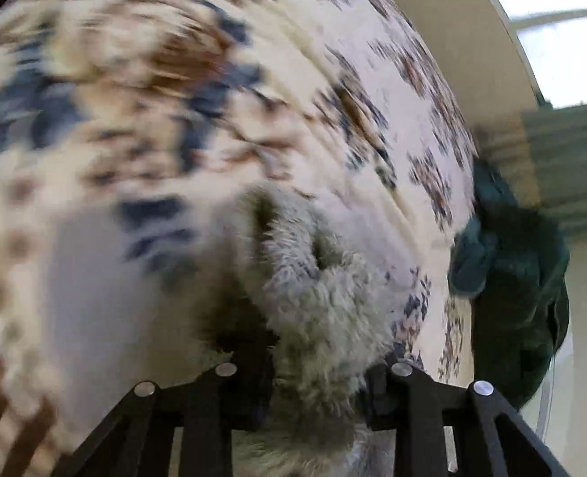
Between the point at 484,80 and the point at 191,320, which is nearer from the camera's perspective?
the point at 191,320

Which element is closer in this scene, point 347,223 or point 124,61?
point 124,61

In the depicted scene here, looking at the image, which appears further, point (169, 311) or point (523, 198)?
point (523, 198)

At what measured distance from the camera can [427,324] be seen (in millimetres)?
453

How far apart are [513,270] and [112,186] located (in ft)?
2.94

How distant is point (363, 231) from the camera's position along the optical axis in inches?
13.28

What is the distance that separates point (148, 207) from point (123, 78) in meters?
0.11

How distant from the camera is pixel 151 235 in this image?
0.552 ft

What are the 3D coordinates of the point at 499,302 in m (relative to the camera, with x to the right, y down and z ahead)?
(0.634, 0.193, 0.644)

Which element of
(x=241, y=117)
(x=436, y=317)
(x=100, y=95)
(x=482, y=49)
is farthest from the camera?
(x=482, y=49)

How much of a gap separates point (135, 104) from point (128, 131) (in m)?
0.03

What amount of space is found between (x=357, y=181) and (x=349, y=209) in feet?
0.16

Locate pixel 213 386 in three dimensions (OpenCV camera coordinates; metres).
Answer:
(-0.023, 0.040, 0.065)

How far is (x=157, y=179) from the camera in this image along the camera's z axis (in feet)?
0.57

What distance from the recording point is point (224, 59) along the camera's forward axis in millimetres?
225

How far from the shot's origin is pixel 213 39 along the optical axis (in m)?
0.22

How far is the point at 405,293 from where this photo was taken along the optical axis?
15.72 inches

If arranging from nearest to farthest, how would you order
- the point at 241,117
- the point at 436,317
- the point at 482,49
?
the point at 241,117 → the point at 436,317 → the point at 482,49

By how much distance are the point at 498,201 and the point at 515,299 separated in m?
0.37

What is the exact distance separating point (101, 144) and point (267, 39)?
0.782 ft

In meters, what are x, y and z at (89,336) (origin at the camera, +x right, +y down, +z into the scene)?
(-0.130, 0.059, 0.127)

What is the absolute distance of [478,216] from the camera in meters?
0.80

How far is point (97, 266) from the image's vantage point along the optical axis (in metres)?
0.14
